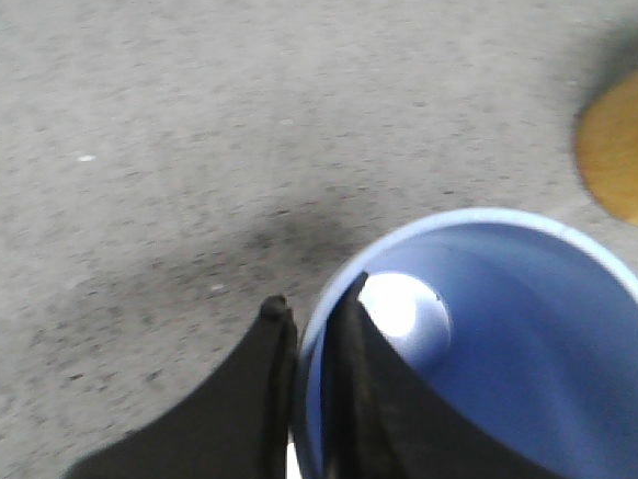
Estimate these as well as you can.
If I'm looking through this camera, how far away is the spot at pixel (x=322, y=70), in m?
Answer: 0.282 m
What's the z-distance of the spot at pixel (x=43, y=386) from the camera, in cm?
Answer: 23.6 cm
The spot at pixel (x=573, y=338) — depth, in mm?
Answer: 145 mm
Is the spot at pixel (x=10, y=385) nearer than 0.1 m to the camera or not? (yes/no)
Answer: no
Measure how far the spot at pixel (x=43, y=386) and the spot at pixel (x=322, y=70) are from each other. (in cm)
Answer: 20.0 cm
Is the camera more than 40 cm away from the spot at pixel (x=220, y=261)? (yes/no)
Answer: no
